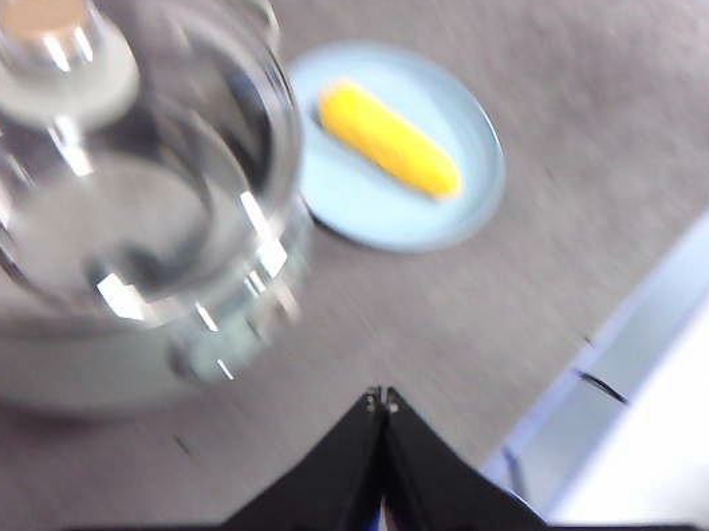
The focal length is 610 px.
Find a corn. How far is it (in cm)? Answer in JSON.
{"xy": [351, 113], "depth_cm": 49.9}
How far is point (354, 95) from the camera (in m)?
0.505
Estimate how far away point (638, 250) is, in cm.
54.6
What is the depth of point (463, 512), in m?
0.081
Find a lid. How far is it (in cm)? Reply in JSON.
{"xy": [146, 197], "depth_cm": 42.0}
